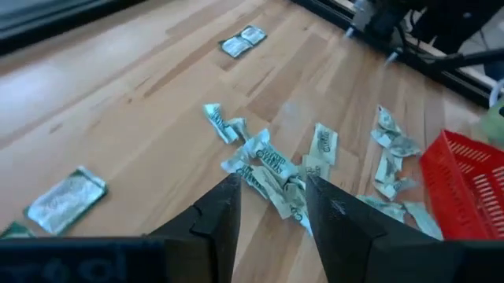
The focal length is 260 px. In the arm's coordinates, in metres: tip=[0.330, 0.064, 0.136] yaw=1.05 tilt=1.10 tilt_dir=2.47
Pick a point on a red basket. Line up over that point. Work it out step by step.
Red basket: pixel (455, 178)
Where the gripper would land: (218, 273)
Error right in the image ≈ 0.260 m
Error up in the image ≈ 0.109 m
Image right, in the arm's axes = (cos(yaw), sin(yaw)) = (cos(1.05), sin(1.05)) = (0.498, 0.867)
Image up, in the arm's axes = (-sin(yaw), cos(yaw)) = (-0.867, 0.498)
Move = error right × image right + error up × image up = 0.260 × (0.498, 0.867) + 0.109 × (-0.867, 0.498) = (0.035, 0.280) m
New position = tip + move = (0.330, 0.064) + (0.035, 0.280) = (0.365, 0.344) m
Distance to move = √(0.035² + 0.280²) = 0.282 m
Lined up before the move (within 0.02 m)? 0.282 ≥ 0.02, so no
